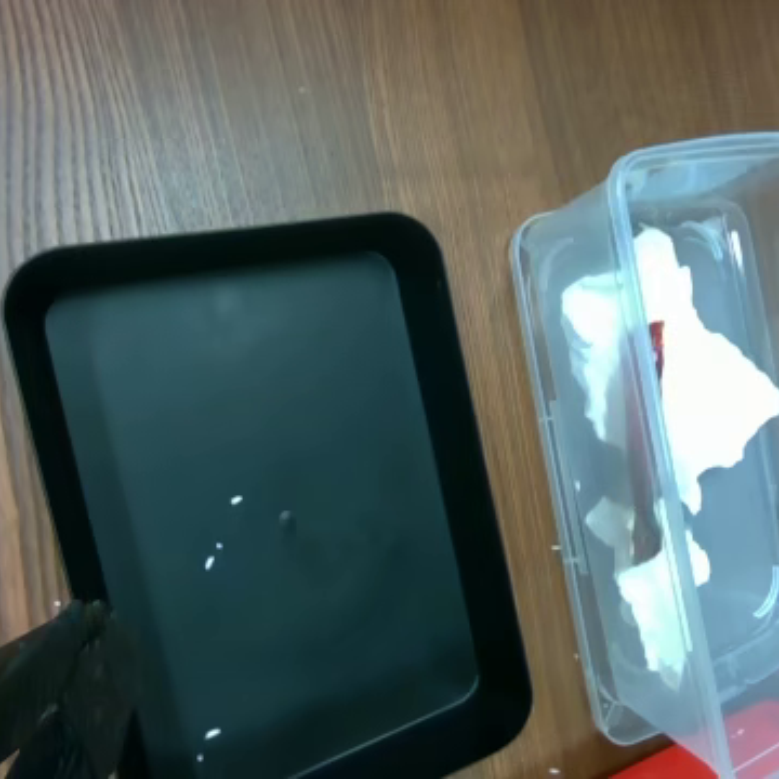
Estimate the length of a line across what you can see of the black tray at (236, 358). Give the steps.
Actual size ≈ 19.8 cm
Edge pixels: (61, 551), (481, 463)
Size in the image = √((481 - 61)² + (551 - 463)²) = 429 px
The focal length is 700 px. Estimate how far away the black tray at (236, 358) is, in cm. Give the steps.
Depth = focal length × actual size / size in the image = 700 × 19.8 / 429 = 32.3 cm
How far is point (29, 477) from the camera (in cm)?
30.0
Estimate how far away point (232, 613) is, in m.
0.333
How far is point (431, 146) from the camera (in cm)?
39.2
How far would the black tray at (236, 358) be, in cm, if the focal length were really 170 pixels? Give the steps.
Depth = focal length × actual size / size in the image = 170 × 19.8 / 429 = 7.8 cm
